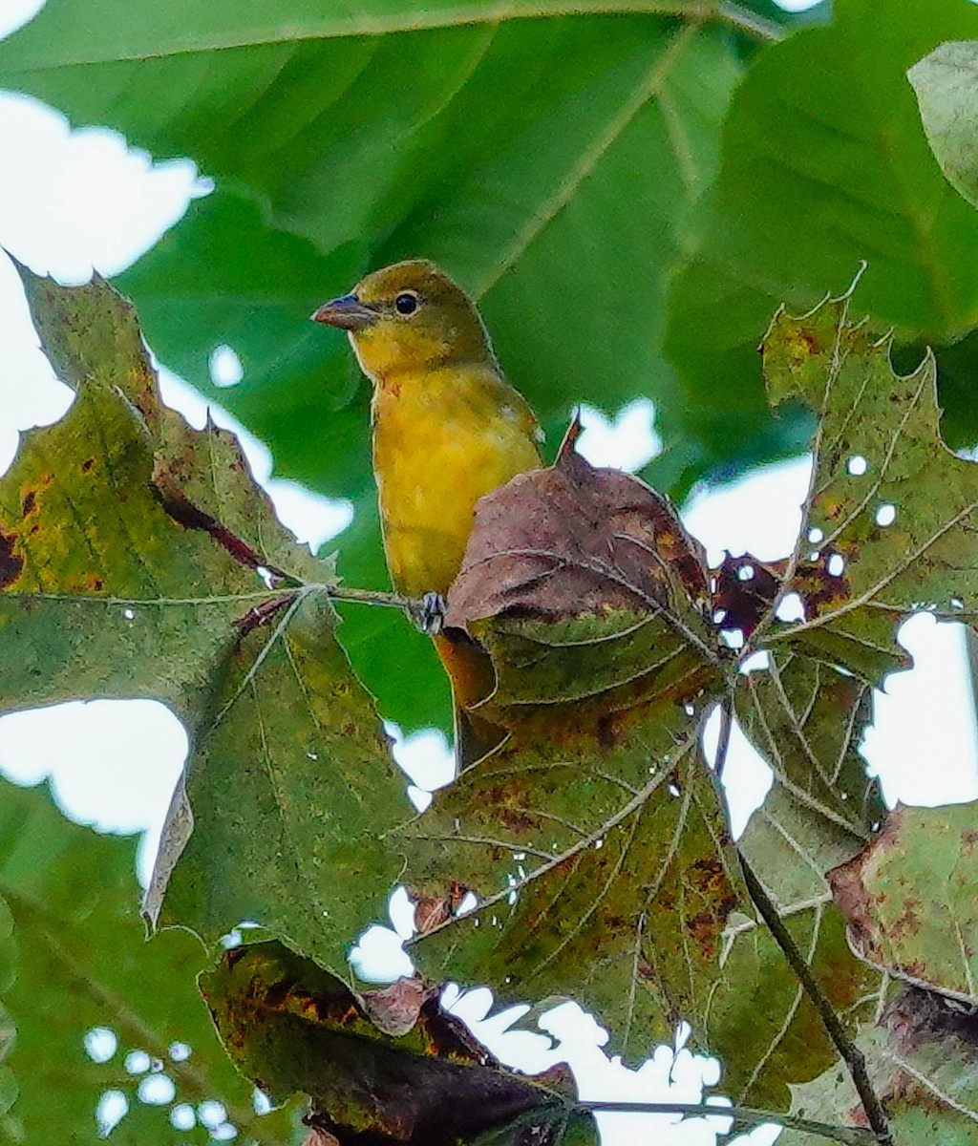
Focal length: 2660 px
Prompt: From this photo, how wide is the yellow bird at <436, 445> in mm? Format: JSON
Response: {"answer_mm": 49}

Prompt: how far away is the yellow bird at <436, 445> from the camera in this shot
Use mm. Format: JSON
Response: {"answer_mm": 793}

